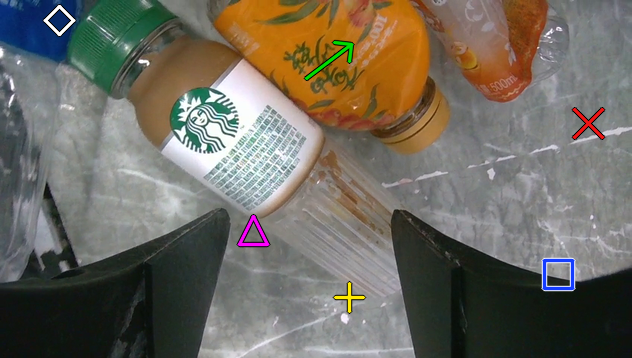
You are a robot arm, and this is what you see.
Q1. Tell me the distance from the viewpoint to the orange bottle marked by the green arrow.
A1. Looks like 12.2 cm.

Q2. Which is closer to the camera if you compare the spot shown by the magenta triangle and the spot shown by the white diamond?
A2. The closer one is the spot shown by the white diamond.

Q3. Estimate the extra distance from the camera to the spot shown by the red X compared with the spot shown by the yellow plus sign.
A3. Close to 3.2 cm.

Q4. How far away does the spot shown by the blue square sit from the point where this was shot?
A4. It's roughly 27.2 cm from the lens.

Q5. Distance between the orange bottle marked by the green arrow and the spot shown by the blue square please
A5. It's about 27.6 cm.

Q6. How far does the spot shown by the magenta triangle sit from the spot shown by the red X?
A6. Estimated: 26.0 cm.

